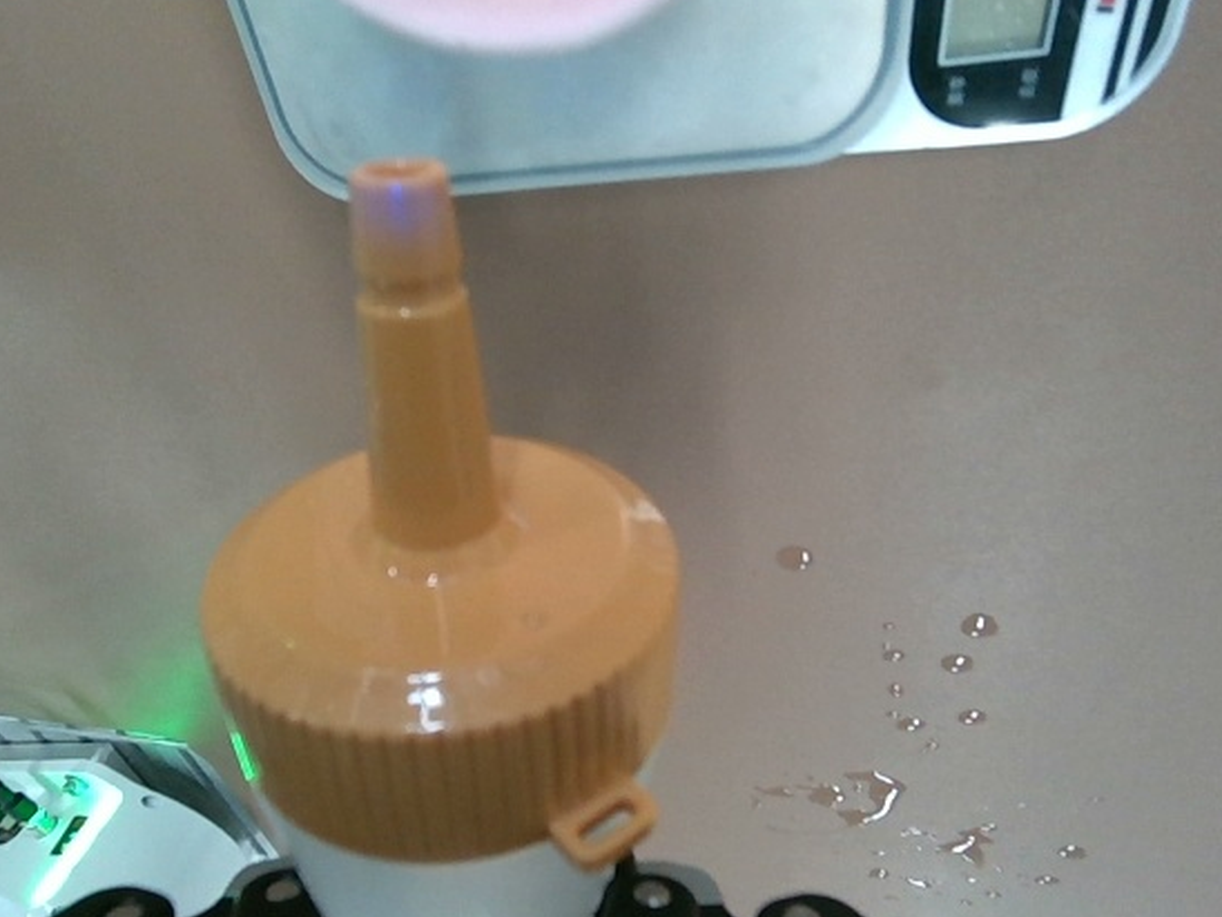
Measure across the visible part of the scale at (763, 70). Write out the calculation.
Physical size ≈ 19.6 cm
Opposite edges: (257, 83), (1149, 83)
Size in pixels = 1149 - 257 = 892 px
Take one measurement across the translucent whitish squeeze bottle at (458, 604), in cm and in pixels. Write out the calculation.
Physical size ≈ 4.5 cm
Opposite edges: (207, 586), (674, 620)
Size in pixels = √((674 - 207)² + (620 - 586)²) = 468 px
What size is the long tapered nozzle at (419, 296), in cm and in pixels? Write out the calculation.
Physical size ≈ 3.4 cm
Opposite edges: (409, 162), (438, 545)
Size in pixels = √((438 - 409)² + (545 - 162)²) = 384 px
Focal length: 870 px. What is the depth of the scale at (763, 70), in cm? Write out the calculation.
Depth = focal length · physical size / size in pixels = 870 · 19.6 / 892 = 19.1 cm
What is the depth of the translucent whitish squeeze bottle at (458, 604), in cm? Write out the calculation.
Depth = focal length · physical size / size in pixels = 870 · 4.5 / 468 = 8.4 cm
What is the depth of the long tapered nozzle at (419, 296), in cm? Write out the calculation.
Depth = focal length · physical size / size in pixels = 870 · 3.4 / 384 = 7.7 cm
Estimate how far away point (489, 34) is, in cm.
18.6
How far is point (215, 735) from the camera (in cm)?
52.3
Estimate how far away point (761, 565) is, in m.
0.326
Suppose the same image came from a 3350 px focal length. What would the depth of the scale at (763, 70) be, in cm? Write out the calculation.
Depth = focal length · physical size / size in pixels = 3350 · 19.6 / 892 = 73.6 cm
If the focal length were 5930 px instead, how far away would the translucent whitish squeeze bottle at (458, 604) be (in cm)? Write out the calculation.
Depth = focal length · physical size / size in pixels = 5930 · 4.5 / 468 = 57.0 cm
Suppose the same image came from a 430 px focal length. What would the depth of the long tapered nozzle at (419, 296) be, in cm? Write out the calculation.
Depth = focal length · physical size / size in pixels = 430 · 3.4 / 384 = 3.8 cm
